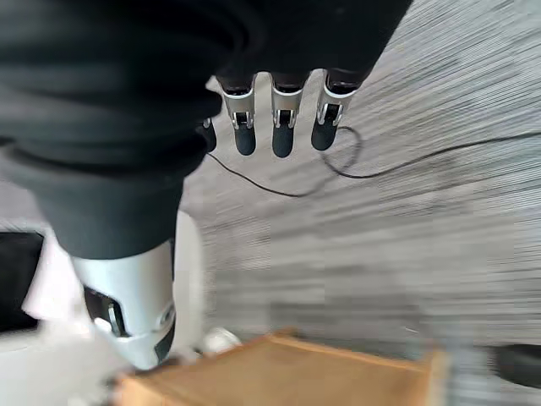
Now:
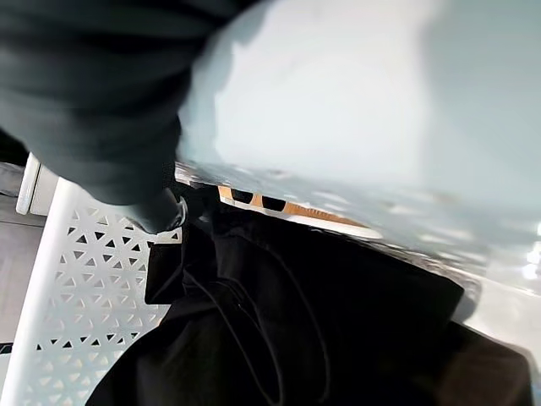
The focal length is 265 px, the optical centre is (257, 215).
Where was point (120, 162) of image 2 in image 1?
on the gripper
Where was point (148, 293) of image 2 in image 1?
out of view
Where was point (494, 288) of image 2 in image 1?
out of view
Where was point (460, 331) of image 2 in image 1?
out of view
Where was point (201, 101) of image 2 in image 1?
out of view
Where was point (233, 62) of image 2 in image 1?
out of view
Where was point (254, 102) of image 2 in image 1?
out of view
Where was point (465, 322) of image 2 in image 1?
out of view
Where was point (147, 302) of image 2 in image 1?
out of view
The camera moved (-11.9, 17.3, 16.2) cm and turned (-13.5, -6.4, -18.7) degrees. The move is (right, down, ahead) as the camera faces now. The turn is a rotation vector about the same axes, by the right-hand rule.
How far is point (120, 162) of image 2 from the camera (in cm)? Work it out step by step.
Match in image 1: it moves with the camera, so can't triangulate
Depth by eye ≈ 5.8 cm
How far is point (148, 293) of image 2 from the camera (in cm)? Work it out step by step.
Match in image 1: out of view, so can't triangulate
Depth by eye ≈ 18.6 cm
